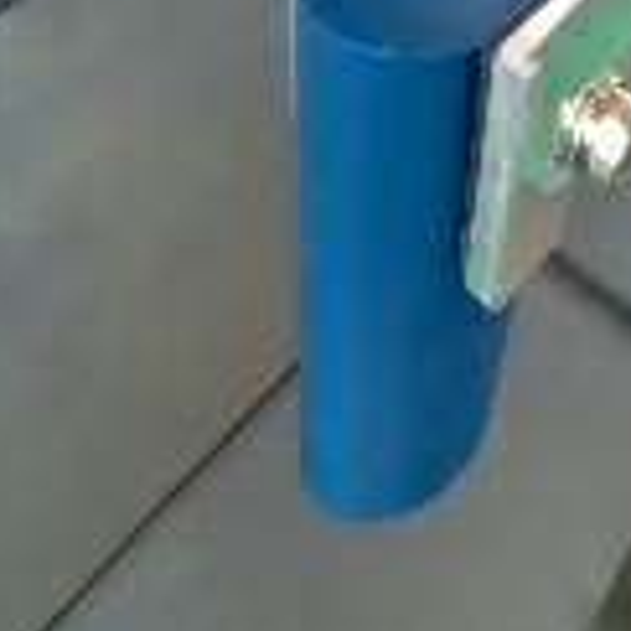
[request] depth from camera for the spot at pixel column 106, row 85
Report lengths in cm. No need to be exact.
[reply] 45 cm.
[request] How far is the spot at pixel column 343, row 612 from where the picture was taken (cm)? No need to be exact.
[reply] 42 cm.
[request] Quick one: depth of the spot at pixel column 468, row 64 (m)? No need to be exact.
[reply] 0.12 m.
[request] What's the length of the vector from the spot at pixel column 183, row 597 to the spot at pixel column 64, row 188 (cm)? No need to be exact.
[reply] 17 cm.
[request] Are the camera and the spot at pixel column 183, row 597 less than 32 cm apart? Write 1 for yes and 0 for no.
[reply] 0
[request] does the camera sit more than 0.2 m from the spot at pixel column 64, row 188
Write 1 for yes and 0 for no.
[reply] 1
